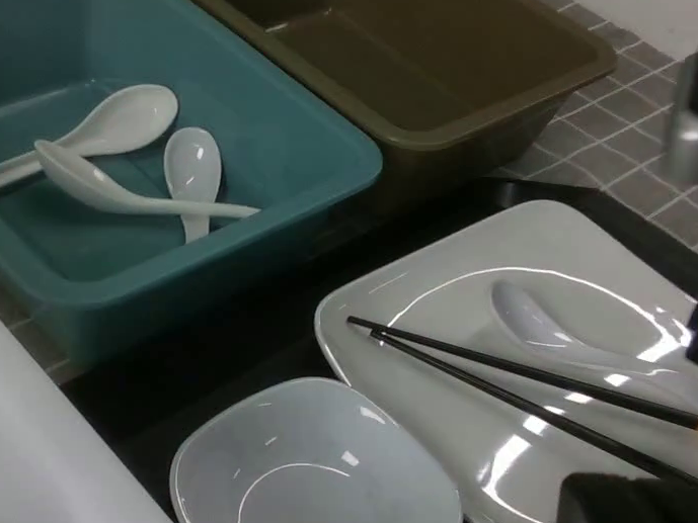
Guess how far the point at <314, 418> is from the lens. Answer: About 47cm
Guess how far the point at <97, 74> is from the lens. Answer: About 68cm
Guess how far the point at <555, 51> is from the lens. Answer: About 70cm
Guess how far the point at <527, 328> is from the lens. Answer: About 57cm
